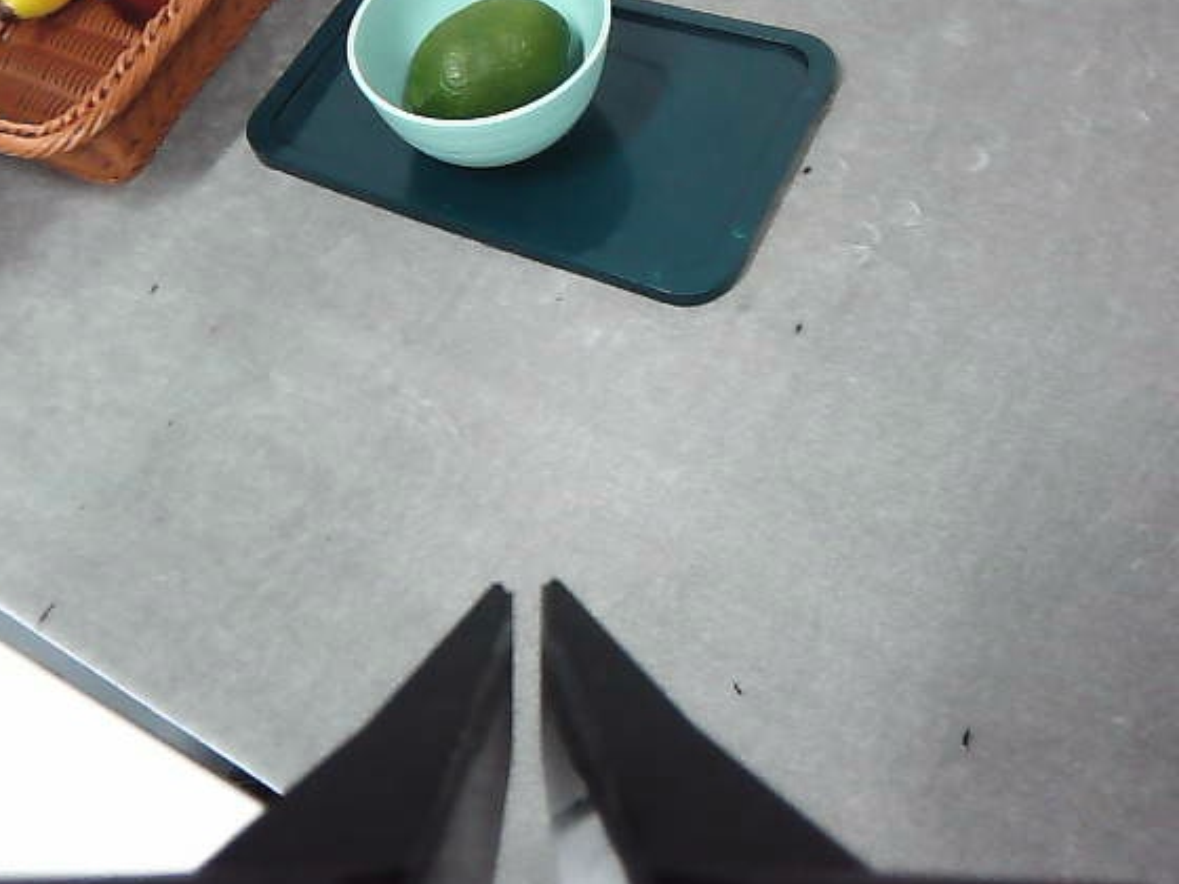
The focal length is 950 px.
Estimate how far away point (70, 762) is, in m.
0.357
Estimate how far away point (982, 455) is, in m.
0.362
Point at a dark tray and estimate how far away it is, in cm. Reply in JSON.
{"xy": [716, 161], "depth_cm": 44.4}
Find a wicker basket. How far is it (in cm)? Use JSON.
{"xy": [66, 85], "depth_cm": 52.7}
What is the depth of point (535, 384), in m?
0.405
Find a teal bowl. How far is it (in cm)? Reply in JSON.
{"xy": [384, 38], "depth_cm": 44.8}
